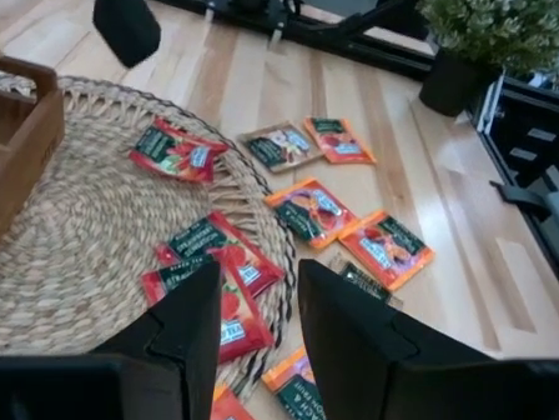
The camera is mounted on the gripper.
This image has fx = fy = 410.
If the red tea sachet at (175, 154) were dragged vertically to the bottom of the photo, would the bottom-right quarter contain it?
(A) yes
(B) no
=> B
If someone wants the gripper to back off from the red tea sachet at (175, 154), which way, right or left, should they move it in the camera's view?
(A) right
(B) left
=> A
